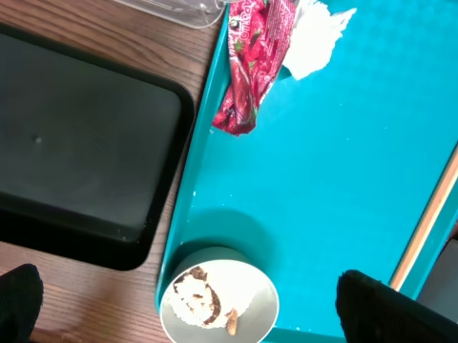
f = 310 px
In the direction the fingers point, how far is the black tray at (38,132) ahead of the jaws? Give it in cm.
around 21.1 cm
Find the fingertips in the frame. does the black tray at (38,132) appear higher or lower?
higher
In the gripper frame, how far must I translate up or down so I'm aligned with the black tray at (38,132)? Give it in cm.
2.4 cm down
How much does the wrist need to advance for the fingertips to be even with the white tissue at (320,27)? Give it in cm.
around 20.8 cm
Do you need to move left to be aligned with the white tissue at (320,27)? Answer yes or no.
no
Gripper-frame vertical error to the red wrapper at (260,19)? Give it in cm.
7.4 cm up
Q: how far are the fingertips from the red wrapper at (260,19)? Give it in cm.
around 23.3 cm
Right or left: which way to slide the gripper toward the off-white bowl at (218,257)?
right
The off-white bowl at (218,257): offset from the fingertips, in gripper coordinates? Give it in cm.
2.8 cm to the right / 14.3 cm down / 17.2 cm forward
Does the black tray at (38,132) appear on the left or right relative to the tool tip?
left
